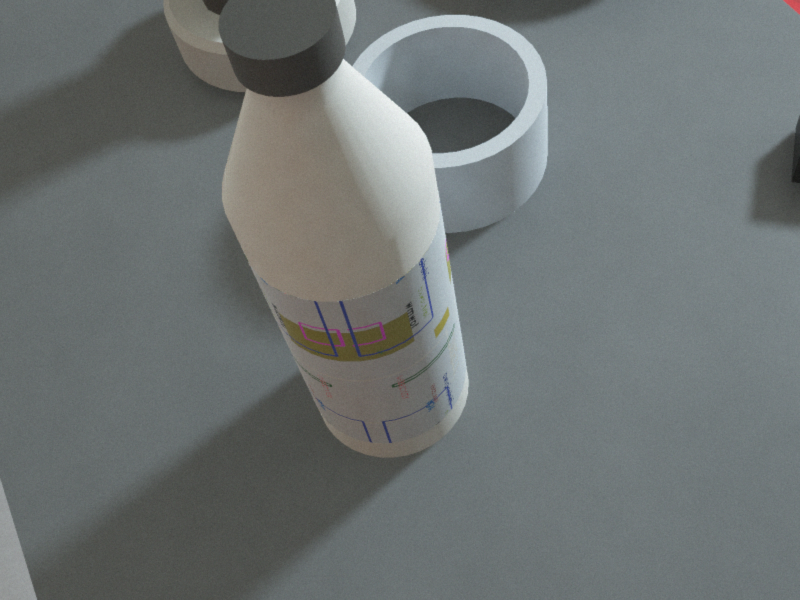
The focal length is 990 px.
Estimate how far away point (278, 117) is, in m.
0.259
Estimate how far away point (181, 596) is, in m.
0.386
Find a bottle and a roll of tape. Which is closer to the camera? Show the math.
Bottle: pixel (342, 229), depth ≈ 27.6 cm
Roll of tape: pixel (474, 73), depth ≈ 48.4 cm
Compare the depths: 27.6 < 48.4
Answer: bottle
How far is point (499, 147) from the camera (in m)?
0.420
